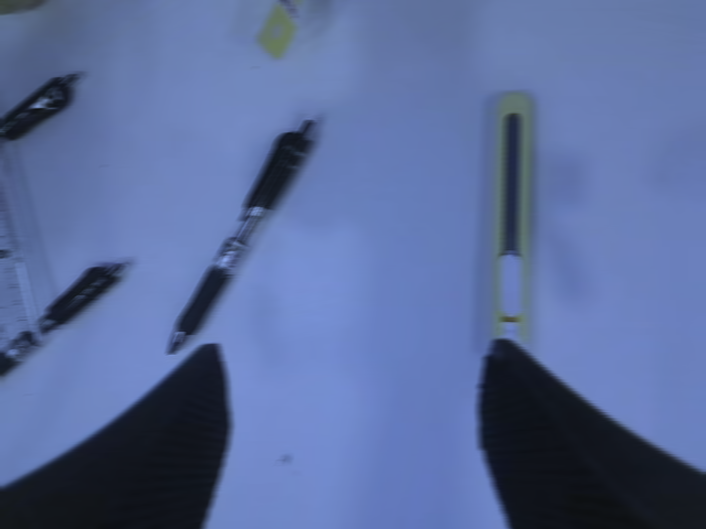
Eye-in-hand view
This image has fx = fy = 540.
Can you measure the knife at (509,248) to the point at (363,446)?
Around 125 mm, point to point.
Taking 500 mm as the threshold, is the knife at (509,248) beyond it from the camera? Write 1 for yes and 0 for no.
0
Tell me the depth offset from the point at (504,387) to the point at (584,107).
The point at (584,107) is 147 mm farther back.
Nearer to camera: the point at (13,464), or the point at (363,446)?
Should be the point at (363,446).
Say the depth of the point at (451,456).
Around 266 mm.
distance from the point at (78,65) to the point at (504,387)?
About 320 mm, straight-line.
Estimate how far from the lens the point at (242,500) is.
Somewhere near 296 mm.
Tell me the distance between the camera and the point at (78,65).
About 322 mm.
